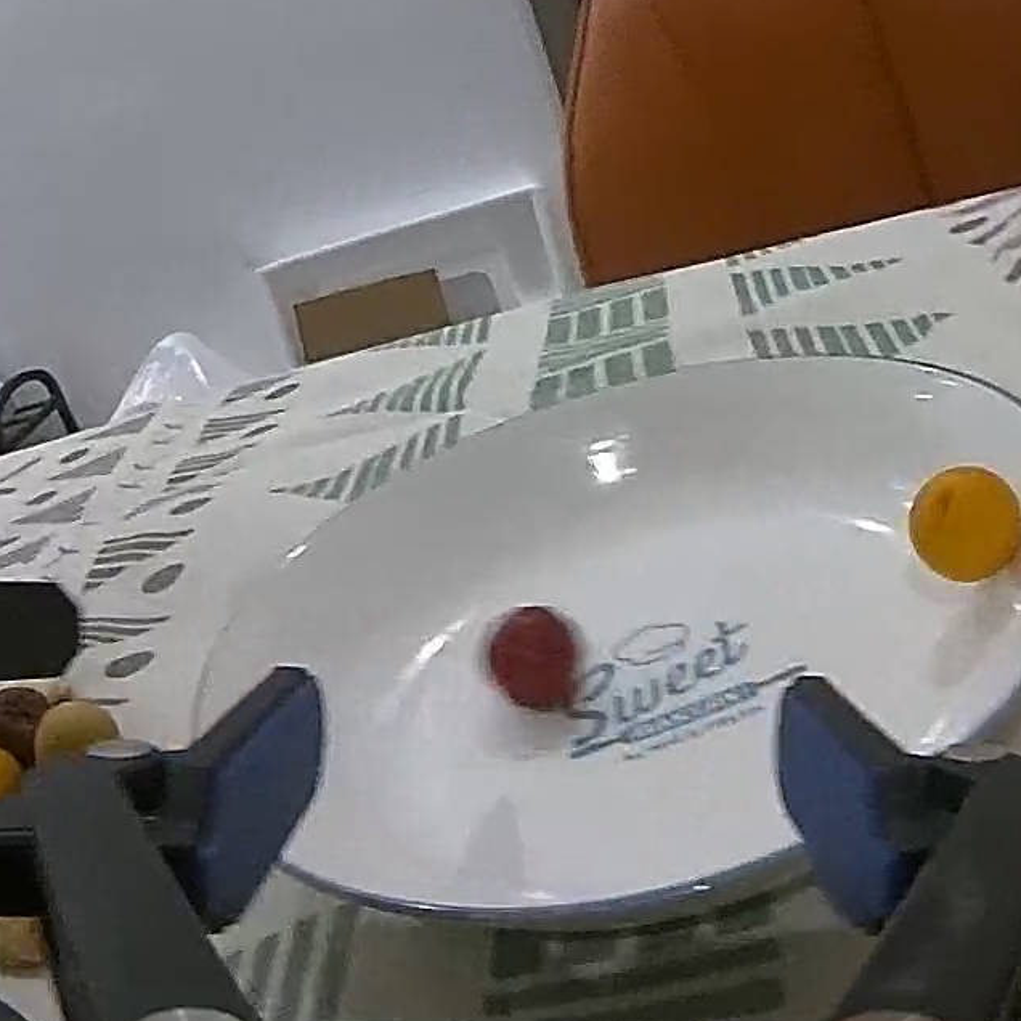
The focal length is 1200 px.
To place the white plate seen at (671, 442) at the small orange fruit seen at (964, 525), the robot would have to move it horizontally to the right in the image.
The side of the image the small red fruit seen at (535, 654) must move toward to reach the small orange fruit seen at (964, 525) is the right.
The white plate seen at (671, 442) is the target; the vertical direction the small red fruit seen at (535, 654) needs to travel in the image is up.
